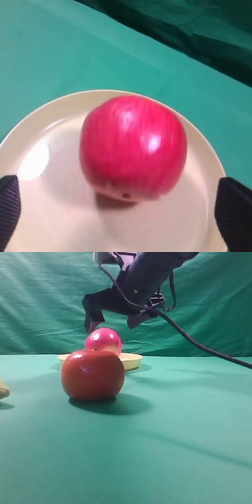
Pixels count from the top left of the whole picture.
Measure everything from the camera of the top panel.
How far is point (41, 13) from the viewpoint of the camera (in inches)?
14.06

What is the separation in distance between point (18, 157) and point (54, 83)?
9.8 cm

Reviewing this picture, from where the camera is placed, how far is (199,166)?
23.6 centimetres

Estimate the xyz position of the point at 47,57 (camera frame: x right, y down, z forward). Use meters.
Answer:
(-0.093, -0.082, 0.305)

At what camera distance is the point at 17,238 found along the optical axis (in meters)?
0.18

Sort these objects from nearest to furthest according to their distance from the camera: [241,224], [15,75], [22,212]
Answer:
[241,224] → [22,212] → [15,75]

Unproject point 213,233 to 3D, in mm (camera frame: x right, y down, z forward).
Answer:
(66, 82, 203)

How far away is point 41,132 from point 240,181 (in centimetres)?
18.3

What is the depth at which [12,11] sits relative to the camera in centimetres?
35.3

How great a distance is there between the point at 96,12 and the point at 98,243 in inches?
12.27

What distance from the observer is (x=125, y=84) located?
293 millimetres

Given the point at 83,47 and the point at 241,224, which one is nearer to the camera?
the point at 241,224

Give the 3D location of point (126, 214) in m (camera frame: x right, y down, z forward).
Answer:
(0.001, 0.069, 0.204)

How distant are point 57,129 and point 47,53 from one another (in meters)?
0.12

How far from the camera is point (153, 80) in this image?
302 millimetres

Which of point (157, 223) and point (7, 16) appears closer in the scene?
point (157, 223)

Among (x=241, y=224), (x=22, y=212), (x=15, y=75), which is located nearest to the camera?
(x=241, y=224)

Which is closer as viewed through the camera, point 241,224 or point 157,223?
point 241,224

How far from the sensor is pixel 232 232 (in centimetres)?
10.7

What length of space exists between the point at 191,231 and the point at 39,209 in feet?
0.38

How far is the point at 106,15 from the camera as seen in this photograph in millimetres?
373

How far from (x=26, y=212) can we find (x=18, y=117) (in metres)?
0.10

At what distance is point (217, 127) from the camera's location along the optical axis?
0.27 meters
